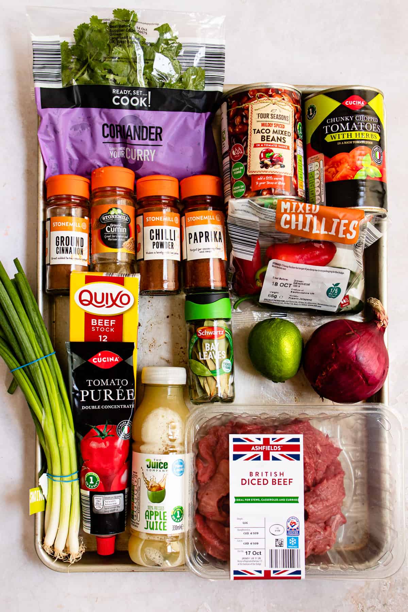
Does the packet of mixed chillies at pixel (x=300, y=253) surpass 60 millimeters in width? Yes
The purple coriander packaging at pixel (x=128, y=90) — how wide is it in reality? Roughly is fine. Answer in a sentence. The purple coriander packaging at pixel (x=128, y=90) measures 173 millimeters across.
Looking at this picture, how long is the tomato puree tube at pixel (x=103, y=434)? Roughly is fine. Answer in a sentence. The true length of the tomato puree tube at pixel (x=103, y=434), not its pixel size, is 185 millimeters.
